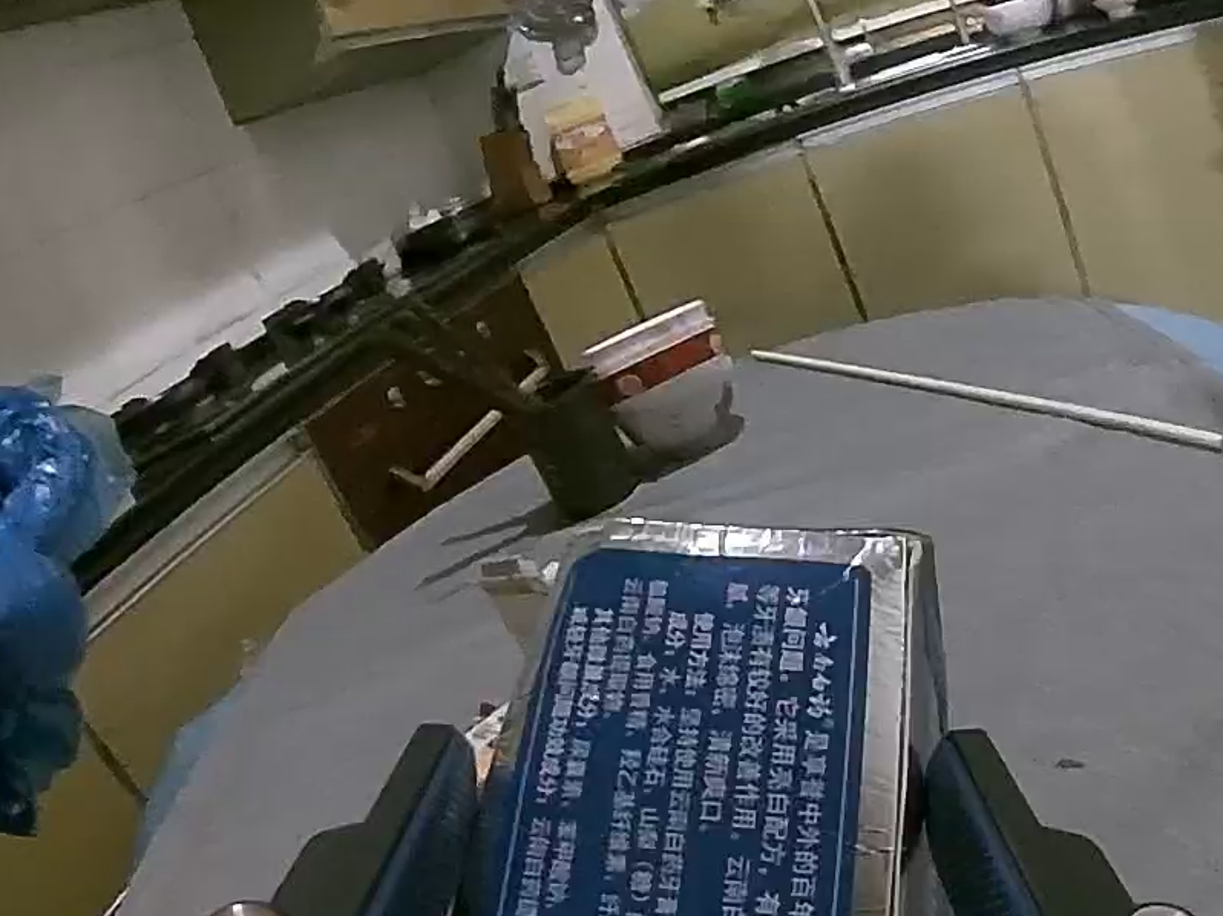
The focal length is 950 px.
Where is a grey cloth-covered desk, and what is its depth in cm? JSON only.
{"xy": [1213, 641], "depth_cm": 35.8}
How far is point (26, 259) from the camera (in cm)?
121.2
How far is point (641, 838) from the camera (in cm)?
10.4
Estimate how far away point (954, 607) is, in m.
0.47
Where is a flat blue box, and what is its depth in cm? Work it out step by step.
Location: (722, 763)
Edge pixels: (504, 741), (917, 787)
Size in pixels = √((917 - 504)² + (787 - 741)²) = 416 px
True size ≈ 5.0 cm
Distance = focal length · true size / size in pixels = 950 · 5.0 / 416 = 11.4 cm
